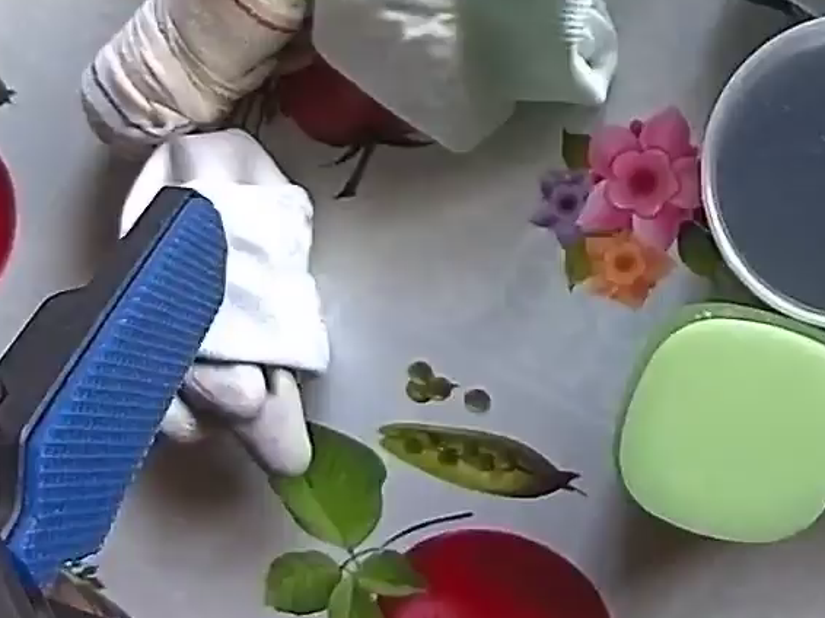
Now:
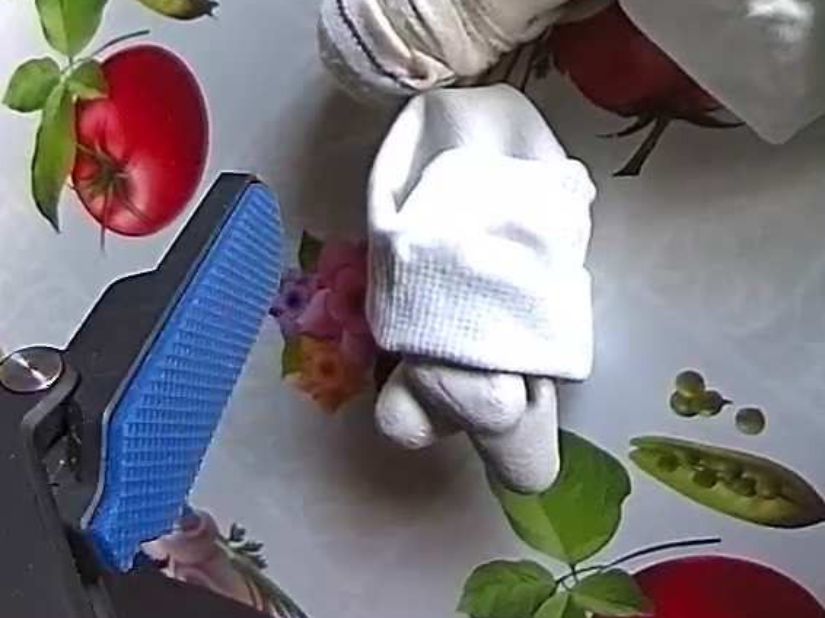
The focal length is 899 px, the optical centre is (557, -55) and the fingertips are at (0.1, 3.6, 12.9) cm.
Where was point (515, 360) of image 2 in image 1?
[250, 352]
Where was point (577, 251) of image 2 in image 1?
[298, 258]
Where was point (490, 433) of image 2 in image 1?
[240, 420]
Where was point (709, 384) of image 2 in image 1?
[436, 371]
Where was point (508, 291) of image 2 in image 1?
[238, 293]
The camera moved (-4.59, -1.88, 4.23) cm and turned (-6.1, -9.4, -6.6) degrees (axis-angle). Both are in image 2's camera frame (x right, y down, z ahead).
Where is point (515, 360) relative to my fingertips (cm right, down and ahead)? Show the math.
Same point in image 1: (250, 352)
Lens distortion: too large to triangulate
Estimated depth ≈ 18.9 cm
Right of the camera ≈ -1.0 cm
Down from the camera ≈ 9.4 cm
From the fingertips = (right, down, depth) − fingertips = (-1.0, 9.4, 18.9) − (0.1, 3.6, 12.9) = (-1.1, 5.8, 6.0) cm
Between the fingers? no
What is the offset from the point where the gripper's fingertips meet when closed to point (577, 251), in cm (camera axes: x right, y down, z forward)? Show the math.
Same point in image 1: (298, 258)
Lens distortion: too large to triangulate
Estimated depth ≈ 20.9 cm
Right of the camera ≈ 0.5 cm
Down from the camera ≈ 7.4 cm
From the fingertips = (right, down, depth) − fingertips = (0.5, 7.4, 20.9) − (0.1, 3.6, 12.9) = (0.4, 3.8, 8.0) cm
Between the fingers? no
